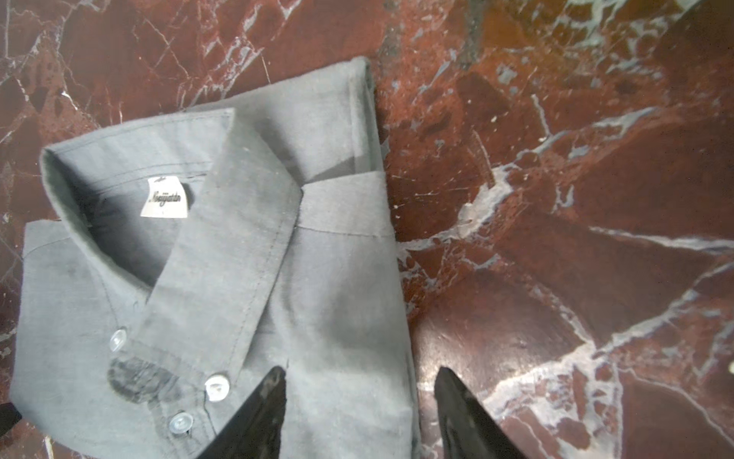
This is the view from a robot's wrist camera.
For a person standing where the camera is and facing the same way, which hand, right or left, is nearer to the grey shirt at (250,285)? left
Is more or less of the button at (218,383) found on the photo's left half than on its right half? more
